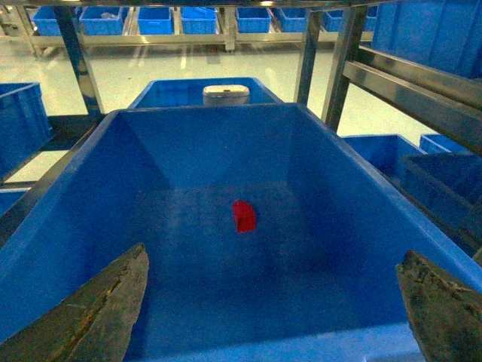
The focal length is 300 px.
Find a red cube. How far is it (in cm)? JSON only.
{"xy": [244, 216], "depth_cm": 50.6}
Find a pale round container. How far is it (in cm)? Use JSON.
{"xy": [225, 94], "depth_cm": 84.3}
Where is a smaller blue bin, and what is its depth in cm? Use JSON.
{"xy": [187, 90], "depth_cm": 97.0}
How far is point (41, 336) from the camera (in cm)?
6.2
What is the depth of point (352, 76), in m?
0.879
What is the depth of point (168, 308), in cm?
39.3
